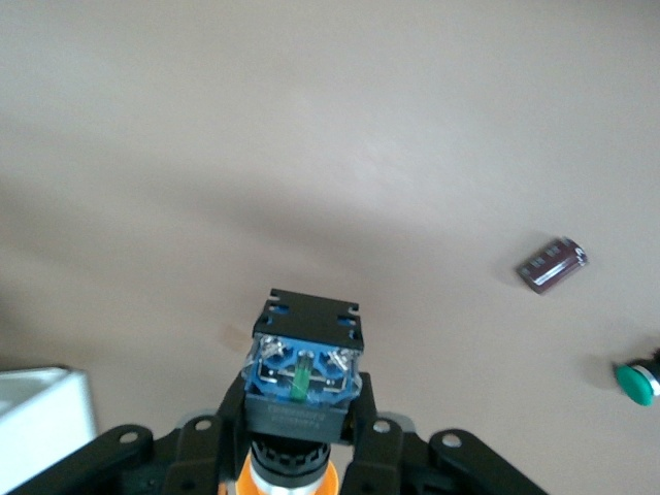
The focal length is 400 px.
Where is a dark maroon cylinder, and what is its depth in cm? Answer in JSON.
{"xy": [560, 258], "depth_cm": 35.7}
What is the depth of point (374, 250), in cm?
39.1
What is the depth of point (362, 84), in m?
0.368
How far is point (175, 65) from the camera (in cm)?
37.7
